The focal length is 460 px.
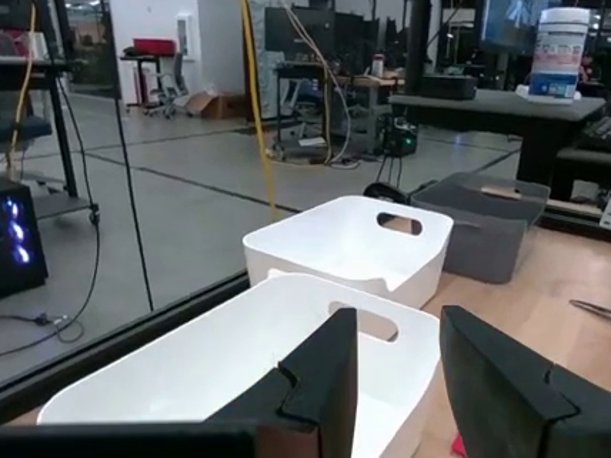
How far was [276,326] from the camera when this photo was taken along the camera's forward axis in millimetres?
344

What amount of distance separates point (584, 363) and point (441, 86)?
92.5 cm

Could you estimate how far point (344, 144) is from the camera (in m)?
4.850

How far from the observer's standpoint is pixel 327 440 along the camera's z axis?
0.064 m

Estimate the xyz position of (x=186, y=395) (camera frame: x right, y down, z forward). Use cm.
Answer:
(-7.2, 10.2, 28.8)

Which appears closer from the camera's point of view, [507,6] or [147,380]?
[147,380]

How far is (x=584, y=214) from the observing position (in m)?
0.718

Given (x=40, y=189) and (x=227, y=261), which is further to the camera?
(x=40, y=189)

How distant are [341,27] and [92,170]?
2.627 meters

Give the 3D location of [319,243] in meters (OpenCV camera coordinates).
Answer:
(0.016, 0.016, 0.510)

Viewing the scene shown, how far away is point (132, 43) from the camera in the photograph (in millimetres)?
6171

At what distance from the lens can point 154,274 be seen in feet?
7.912

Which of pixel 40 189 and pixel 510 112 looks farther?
pixel 40 189

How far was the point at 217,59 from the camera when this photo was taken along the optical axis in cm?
622.3

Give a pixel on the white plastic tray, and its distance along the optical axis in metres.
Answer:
(207, 373), 0.299 metres

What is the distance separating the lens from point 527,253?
566mm

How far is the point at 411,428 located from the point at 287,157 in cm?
474.8

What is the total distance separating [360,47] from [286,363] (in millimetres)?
4823
